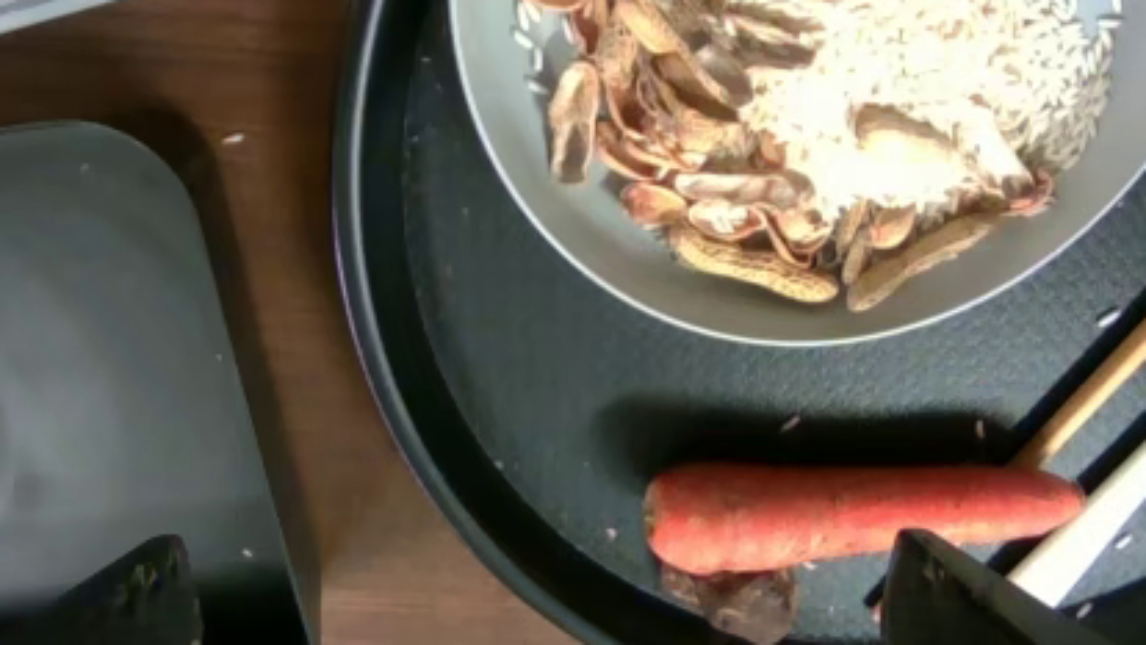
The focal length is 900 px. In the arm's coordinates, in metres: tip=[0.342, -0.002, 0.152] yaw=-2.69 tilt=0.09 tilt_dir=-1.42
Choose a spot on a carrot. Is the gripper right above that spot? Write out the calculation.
Carrot: pixel (865, 513)
Spot straight below the gripper: (529, 203)
Error right in the image ≈ 0.098 m
Error up in the image ≈ -0.095 m
Image right, in the arm's axes = (cos(yaw), sin(yaw)) = (cos(-2.69), sin(-2.69)) = (-0.900, -0.436)
Image up, in the arm's axes = (-sin(yaw), cos(yaw)) = (0.436, -0.900)
Move = error right × image right + error up × image up = 0.098 × (-0.900, -0.436) + (-0.095) × (0.436, -0.900) = (-0.130, 0.043) m
Target = tip + move = (0.342, -0.002) + (-0.130, 0.043) = (0.212, 0.041) m
Distance to move = √((-0.130)² + 0.043²) = 0.137 m
Lined up (within 0.02 m)? 0.137 ≥ 0.02, so no
